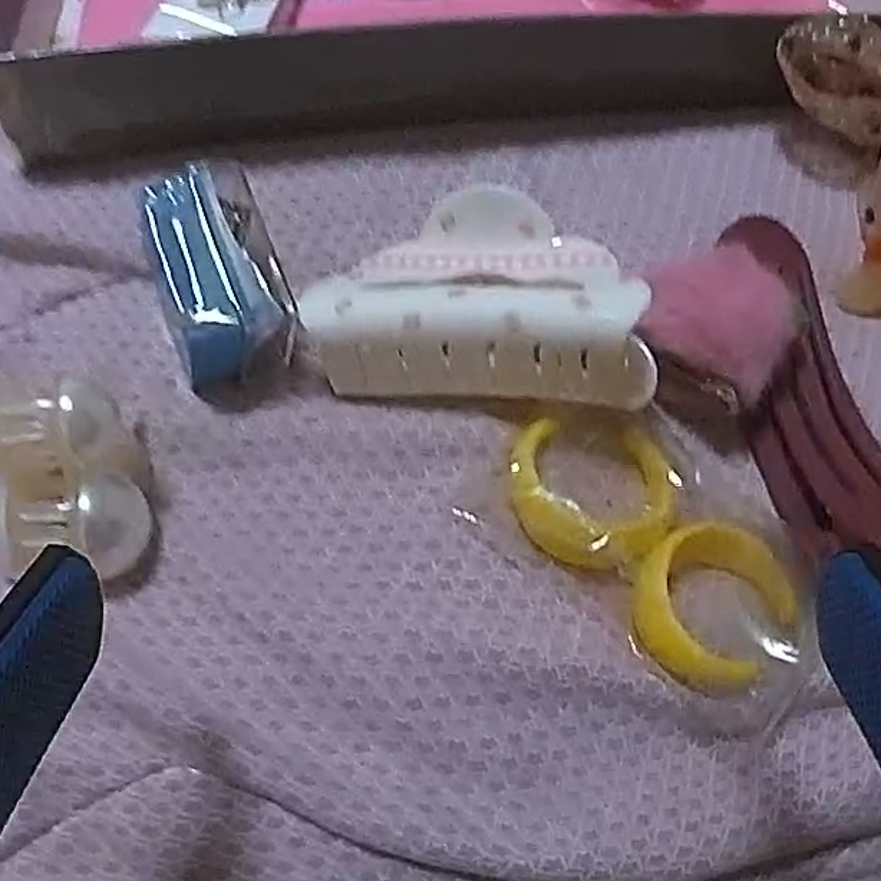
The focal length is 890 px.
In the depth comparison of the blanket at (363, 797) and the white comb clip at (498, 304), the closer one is the blanket.
